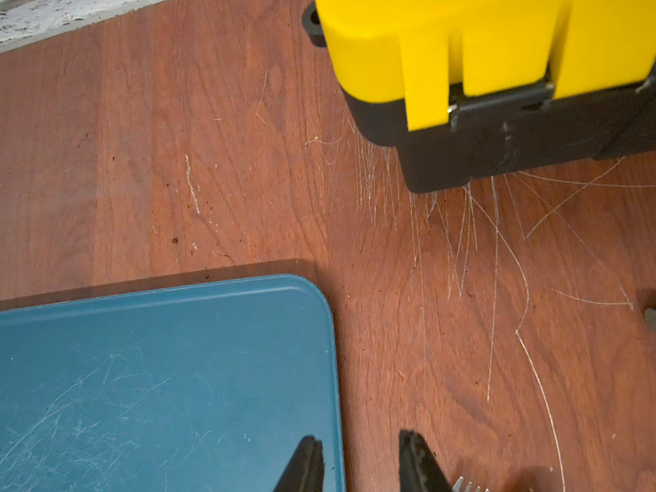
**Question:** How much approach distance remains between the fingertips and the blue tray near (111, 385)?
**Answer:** 5.0 in

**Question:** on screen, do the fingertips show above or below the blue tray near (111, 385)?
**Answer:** below

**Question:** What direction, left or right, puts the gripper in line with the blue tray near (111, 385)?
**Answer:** left

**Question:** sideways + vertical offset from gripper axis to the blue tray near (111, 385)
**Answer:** 7.8 in left / 4.0 in down

